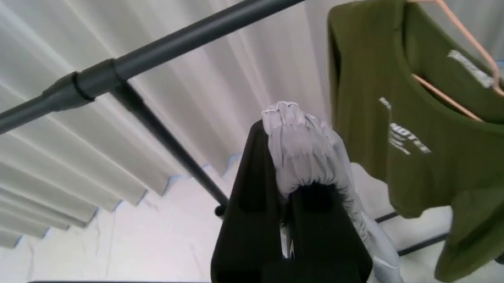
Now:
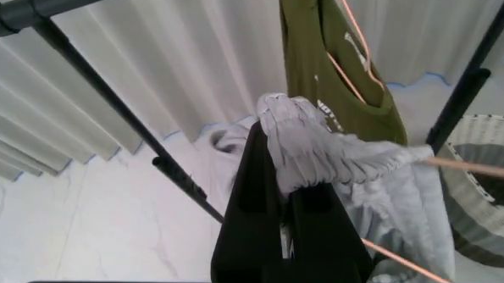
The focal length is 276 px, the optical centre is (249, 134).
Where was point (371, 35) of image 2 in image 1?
hidden
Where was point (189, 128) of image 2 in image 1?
[217, 161]
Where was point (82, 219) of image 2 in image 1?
[117, 272]
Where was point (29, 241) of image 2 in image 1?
out of view
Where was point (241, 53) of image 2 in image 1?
[268, 80]
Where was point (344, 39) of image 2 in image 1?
[446, 57]
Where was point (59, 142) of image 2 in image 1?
[86, 193]
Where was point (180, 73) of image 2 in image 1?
[204, 107]
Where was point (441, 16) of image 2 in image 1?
[466, 15]
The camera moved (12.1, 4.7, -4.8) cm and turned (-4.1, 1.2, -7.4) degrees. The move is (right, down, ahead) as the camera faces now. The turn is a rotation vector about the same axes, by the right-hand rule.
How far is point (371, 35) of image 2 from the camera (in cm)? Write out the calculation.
Same point in image 1: hidden, so can't triangulate
Depth: about 115.1 cm
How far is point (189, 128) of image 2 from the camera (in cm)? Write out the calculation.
Same point in image 1: (217, 161)
Lens distortion: small
With the camera's turn undone = (217, 161) rotated by (4.1, -1.2, 7.4) degrees = (209, 137)
Disparity in x = 209 - 189 = 20 px
Pixels from centre = 209 - 249 = -40 px
Depth = (focal length * move right - pixels from centre * move ahead) / disparity = (276 * 12.1 - (-40) * (-4.8)) / 20 = (3339.6 - 192) / 20 = 3147.6 / 20 = 157.4 cm
